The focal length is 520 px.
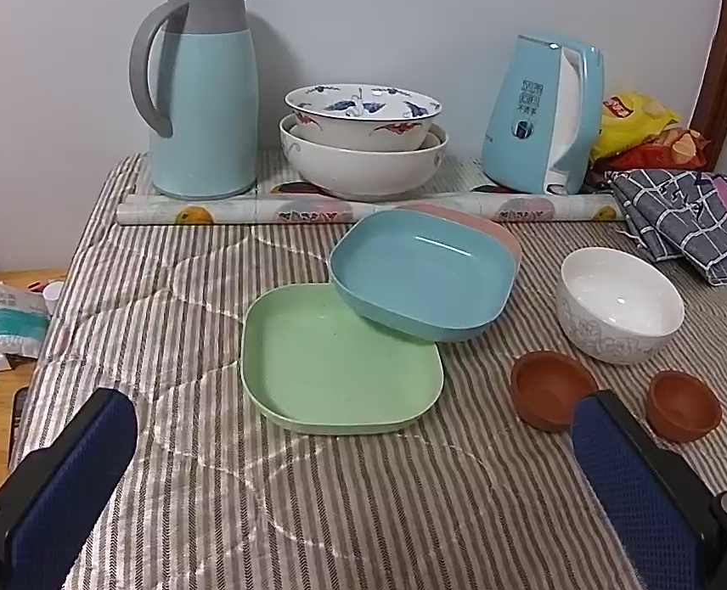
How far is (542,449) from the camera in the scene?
0.354m

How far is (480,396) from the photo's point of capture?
39.2 centimetres

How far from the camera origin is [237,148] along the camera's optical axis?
1.778ft

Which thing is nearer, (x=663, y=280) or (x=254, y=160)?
(x=663, y=280)

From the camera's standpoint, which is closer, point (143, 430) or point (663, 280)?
point (143, 430)

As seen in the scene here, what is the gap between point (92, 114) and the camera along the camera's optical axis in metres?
0.583

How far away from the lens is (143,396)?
35.3 centimetres

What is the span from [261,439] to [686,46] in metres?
0.900

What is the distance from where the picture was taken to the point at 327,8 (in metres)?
0.576

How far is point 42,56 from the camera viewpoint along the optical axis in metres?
0.518

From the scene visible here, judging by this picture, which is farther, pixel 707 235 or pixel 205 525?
pixel 707 235

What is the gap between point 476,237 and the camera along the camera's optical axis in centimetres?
45.7

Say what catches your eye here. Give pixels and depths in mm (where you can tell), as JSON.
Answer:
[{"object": "blue kettle", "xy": [548, 113], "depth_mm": 576}, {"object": "blue thermos jug", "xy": [204, 87], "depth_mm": 481}, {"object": "blue plate", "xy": [422, 274], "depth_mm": 441}, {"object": "paper roll", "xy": [365, 210]}, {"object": "pink plate", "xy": [471, 219]}, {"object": "white bowl", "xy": [620, 304], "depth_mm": 457}]

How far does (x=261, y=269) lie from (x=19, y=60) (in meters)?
0.439

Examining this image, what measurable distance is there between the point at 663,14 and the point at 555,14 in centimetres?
22.8

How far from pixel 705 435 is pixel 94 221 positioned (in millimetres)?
612

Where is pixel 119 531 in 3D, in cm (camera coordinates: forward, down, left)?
(26.9, 14.6, 14.6)

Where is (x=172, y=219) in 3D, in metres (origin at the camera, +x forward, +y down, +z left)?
(0.506, -0.075, 0.195)
